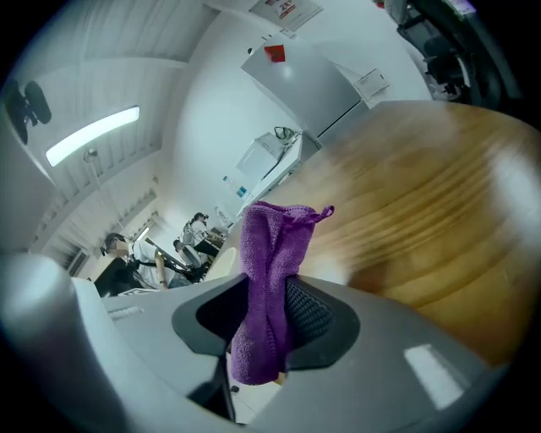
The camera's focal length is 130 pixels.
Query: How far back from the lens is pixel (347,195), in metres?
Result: 0.193 metres
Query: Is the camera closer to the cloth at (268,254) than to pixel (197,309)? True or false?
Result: False
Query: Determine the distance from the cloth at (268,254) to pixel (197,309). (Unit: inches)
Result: 2.5 inches
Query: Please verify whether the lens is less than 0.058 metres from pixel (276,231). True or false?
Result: False
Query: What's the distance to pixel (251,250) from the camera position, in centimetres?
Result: 10.0 centimetres
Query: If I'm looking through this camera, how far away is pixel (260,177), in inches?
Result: 43.0 inches
